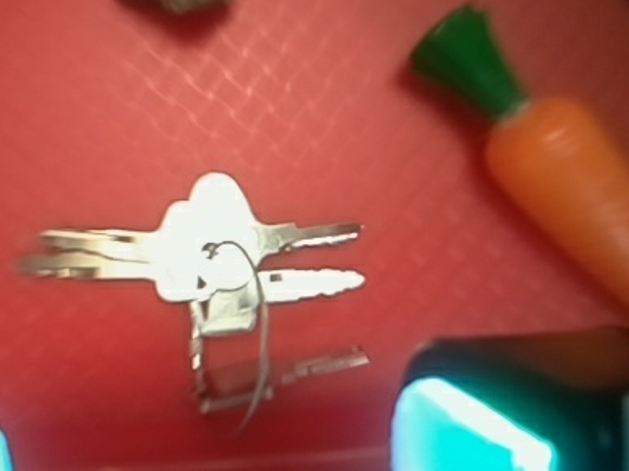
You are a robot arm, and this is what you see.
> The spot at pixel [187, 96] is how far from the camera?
Its depth is about 15.0 cm.
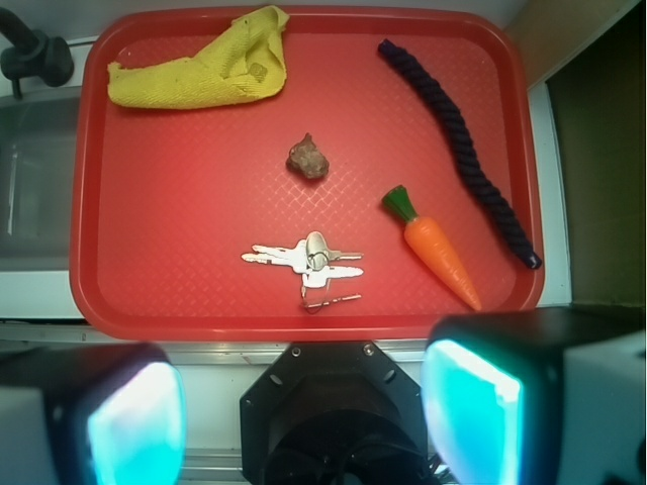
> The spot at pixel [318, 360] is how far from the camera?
Its depth is about 25.4 cm.
